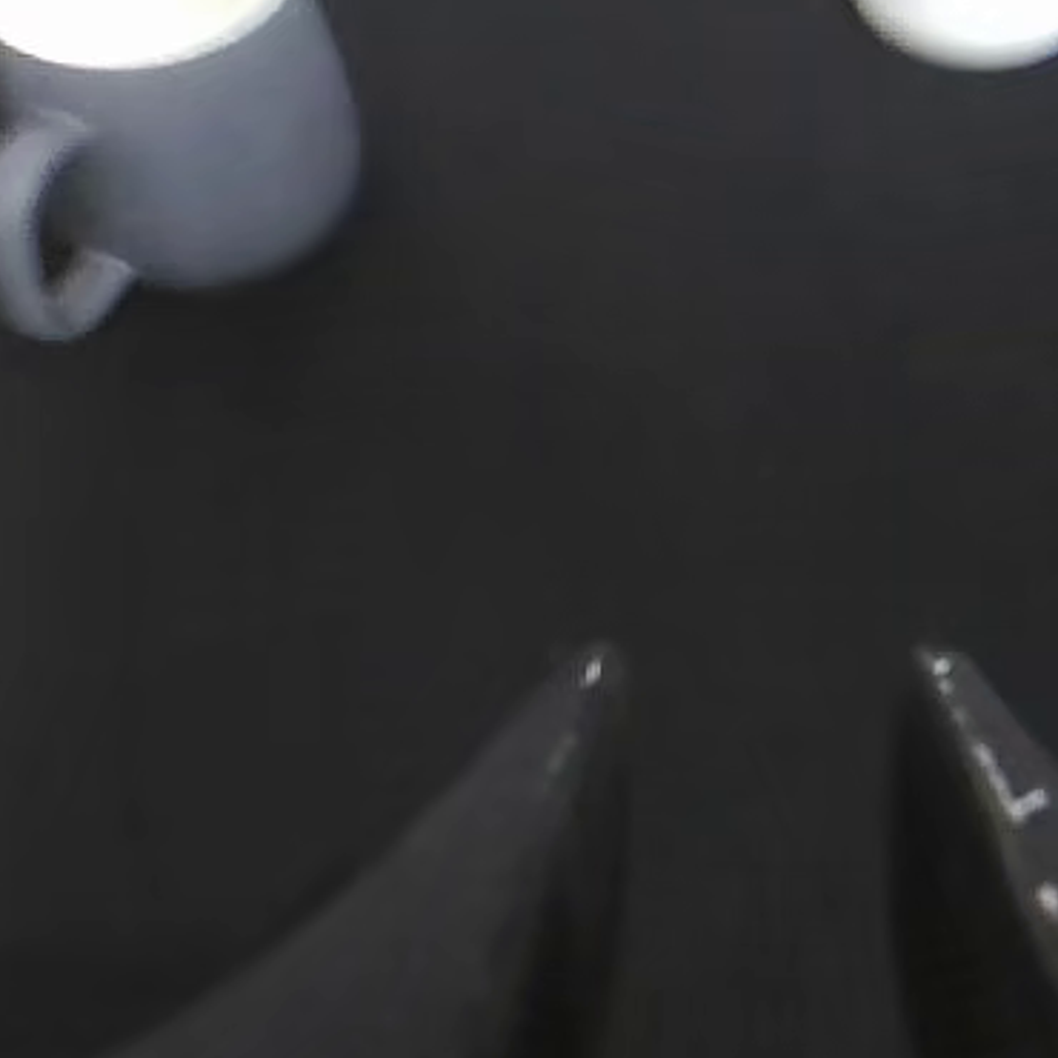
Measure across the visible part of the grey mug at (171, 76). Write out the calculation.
Actual span ≈ 8.2 cm
Opposite edges: (9, 128), (328, 27)
Span in pixels = sqrt((328 - 9)^2 + (128 - 27)^2) = 335 px
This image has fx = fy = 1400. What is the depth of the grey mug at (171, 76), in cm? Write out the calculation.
Depth = focal length * actual span / span in pixels = 1400 * 8.2 / 335 = 34.3 cm
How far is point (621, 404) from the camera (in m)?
0.361
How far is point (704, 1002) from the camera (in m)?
0.269
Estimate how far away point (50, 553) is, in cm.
32.8
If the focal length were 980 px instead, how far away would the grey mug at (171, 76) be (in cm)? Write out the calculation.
Depth = focal length * actual span / span in pixels = 980 * 8.2 / 335 = 24.0 cm
